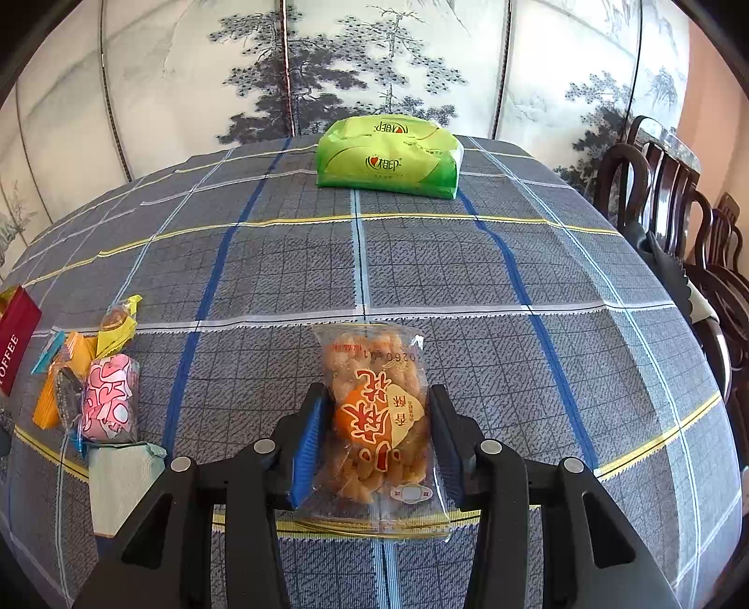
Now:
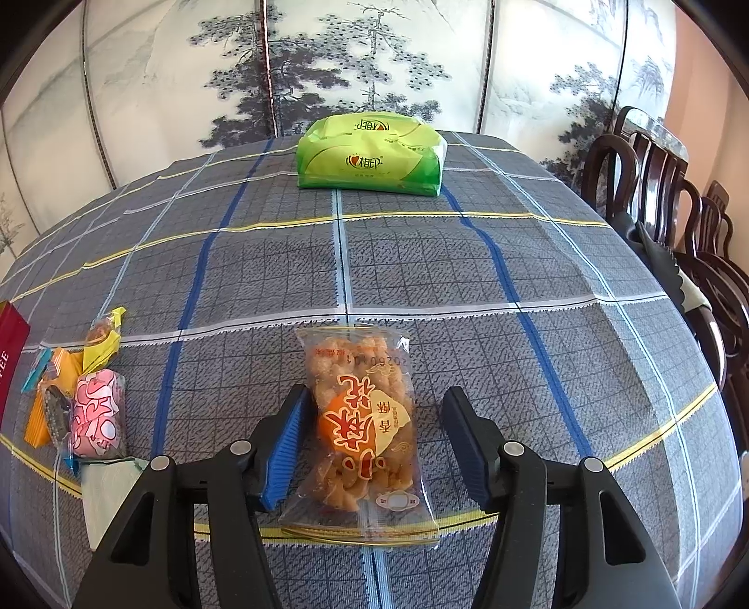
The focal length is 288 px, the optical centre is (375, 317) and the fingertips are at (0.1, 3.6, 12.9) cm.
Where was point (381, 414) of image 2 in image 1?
[397, 408]
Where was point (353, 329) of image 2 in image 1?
[370, 326]
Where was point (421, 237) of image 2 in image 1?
[437, 240]
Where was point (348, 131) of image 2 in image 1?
[368, 132]
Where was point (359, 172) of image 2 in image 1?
[378, 173]
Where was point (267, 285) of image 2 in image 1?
[285, 280]
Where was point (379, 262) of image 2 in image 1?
[397, 262]
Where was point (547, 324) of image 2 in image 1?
[557, 327]
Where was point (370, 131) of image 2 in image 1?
[389, 133]
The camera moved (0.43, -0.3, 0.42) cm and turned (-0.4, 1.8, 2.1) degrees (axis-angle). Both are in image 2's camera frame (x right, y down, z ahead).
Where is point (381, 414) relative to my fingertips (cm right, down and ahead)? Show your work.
Match in image 1: (397, 408)
Lens distortion: too large to triangulate
Estimated depth ≈ 10.2 cm
Right of the camera ≈ 0.2 cm
Down from the camera ≈ 3.6 cm
Offset = (right, down, depth) - fingertips = (0.2, 3.6, 10.2) - (0.1, 3.6, 12.9) = (0.1, 0.0, -2.7) cm
Between the fingers? maybe
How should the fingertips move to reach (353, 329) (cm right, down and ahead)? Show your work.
Match in image 1: (370, 326)
Lens distortion: small
With the camera's turn undone = (370, 326) rotated by (0.4, -1.8, -2.1) degrees = (361, 324)
Parallax in x = 361 - 353 = 8 px, too small to triangulate
Estimated depth ≈ 14.0 cm
Right of the camera = (x - centre x) * depth / focal length = (353 - 375) * 14.0 / 288 = -1.1 cm
Down from the camera = (y - centre y) * depth / focal length = (329 - 317) * 14.0 / 288 = 0.6 cm
Offset = (right, down, depth) - fingertips = (-1.1, 0.6, 14.0) - (0.1, 3.6, 12.9) = (-1.2, -3.0, 1.1) cm
Between the fingers? no
